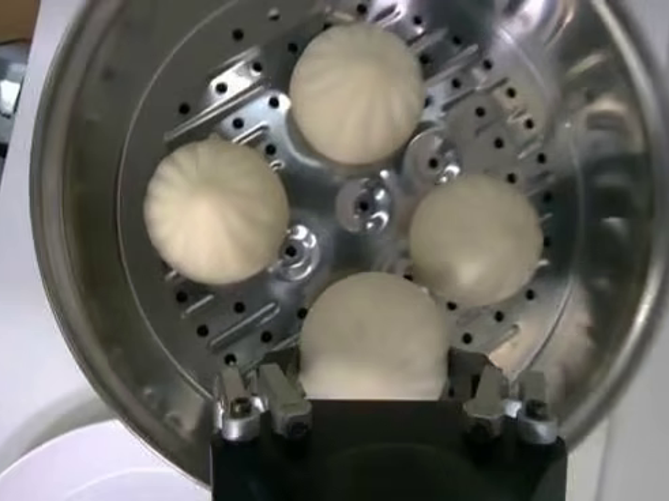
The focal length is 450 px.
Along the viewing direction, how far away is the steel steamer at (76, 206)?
Around 20.7 cm
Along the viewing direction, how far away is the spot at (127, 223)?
Around 25.3 cm
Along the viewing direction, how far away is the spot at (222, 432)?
Around 14.8 cm
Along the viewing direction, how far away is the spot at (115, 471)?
Around 39.0 cm
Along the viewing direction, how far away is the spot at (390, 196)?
Around 27.0 cm
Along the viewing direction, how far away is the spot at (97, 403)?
Around 39.9 cm
